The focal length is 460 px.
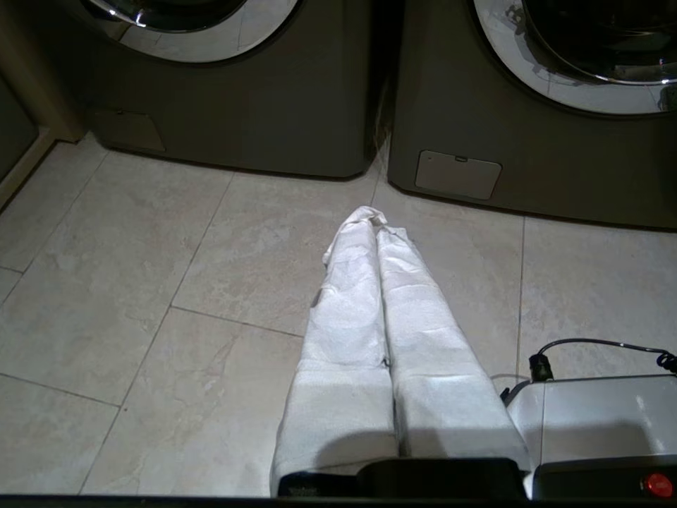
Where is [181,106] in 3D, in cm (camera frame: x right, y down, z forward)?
(-33.5, -31.6, 98.7)

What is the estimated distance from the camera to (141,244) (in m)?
1.034

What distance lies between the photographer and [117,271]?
997 millimetres

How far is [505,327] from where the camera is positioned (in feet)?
2.967

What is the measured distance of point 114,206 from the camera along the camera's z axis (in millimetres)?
1095

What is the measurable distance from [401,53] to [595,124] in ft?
1.183

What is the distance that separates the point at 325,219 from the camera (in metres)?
1.059

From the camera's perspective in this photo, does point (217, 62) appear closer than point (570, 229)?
Yes

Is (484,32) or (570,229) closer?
(484,32)

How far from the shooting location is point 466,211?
105.9 centimetres

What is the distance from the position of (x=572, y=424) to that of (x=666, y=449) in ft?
0.348

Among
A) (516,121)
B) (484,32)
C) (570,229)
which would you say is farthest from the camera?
(570,229)

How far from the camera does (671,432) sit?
54.8 centimetres

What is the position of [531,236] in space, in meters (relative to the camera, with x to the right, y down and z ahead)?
(0.428, -0.037, 1.019)

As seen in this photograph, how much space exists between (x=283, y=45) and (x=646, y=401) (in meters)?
0.777

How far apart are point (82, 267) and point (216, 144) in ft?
1.331

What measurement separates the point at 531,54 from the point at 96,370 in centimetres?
95.1

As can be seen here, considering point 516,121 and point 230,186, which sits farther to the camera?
point 230,186

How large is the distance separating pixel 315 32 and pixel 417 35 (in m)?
0.172

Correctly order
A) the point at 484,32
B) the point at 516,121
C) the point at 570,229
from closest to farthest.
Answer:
the point at 484,32, the point at 516,121, the point at 570,229

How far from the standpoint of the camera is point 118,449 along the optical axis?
805 millimetres

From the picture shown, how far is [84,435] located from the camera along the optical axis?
0.818 metres

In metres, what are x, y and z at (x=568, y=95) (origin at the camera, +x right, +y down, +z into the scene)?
(0.380, -0.261, 0.762)
